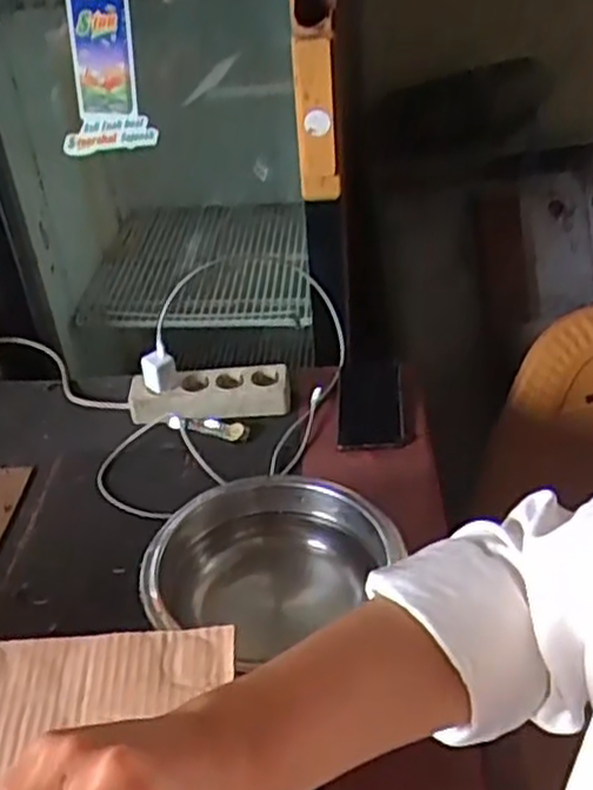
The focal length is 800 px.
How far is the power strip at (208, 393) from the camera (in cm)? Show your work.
Edge pixels: (127, 401), (290, 389)
Real span ≈ 20.3 cm
Apparent span = √((290 - 127)² + (401 - 389)²) = 163 px
Depth = focal length × real span / apparent span = 800 × 20.3 / 163 = 99.6 cm
